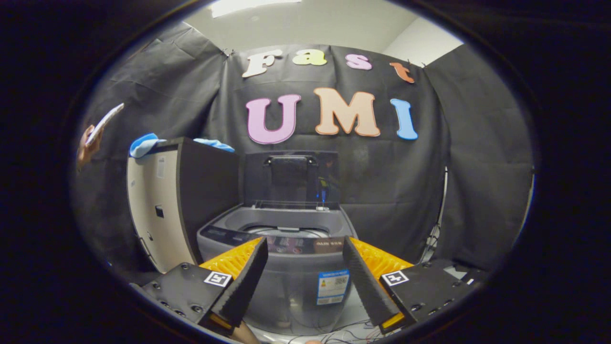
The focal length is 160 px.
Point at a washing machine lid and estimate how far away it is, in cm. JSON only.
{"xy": [291, 177], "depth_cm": 63.1}
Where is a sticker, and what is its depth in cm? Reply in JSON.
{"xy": [334, 280], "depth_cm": 26.7}
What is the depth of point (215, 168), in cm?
45.6
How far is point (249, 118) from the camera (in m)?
0.768
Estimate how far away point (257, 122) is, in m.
0.764
